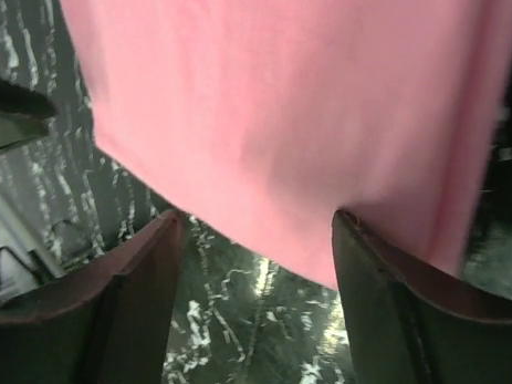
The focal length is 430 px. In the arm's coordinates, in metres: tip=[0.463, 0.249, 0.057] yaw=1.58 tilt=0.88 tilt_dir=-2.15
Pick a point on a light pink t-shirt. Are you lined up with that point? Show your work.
Light pink t-shirt: at (296, 53)
Spot straight below the gripper: (291, 200)
Offset right in the image ≈ 0.003 m
Offset up in the image ≈ 0.054 m
Image right, in the arm's axes = (cos(yaw), sin(yaw)) = (cos(1.58), sin(1.58)) = (-0.009, 1.000)
Image up, in the arm's axes = (-sin(yaw), cos(yaw)) = (-1.000, -0.009)
Move = offset right · image right + offset up · image up = 0.003 · (-0.009, 1.000) + 0.054 · (-1.000, -0.009) = (-0.054, 0.003) m
New position = tip + move = (0.463, 0.249) + (-0.054, 0.003) = (0.409, 0.252) m
Distance to move = √((-0.054)² + 0.003²) = 0.054 m
Lined up (within 0.02 m)? 0.054 ≥ 0.02, so no
